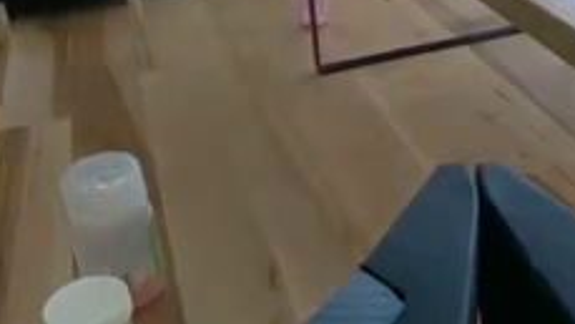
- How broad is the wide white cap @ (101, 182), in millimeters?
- roughly 32 millimeters
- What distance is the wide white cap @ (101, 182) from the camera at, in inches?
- roughly 12.8 inches
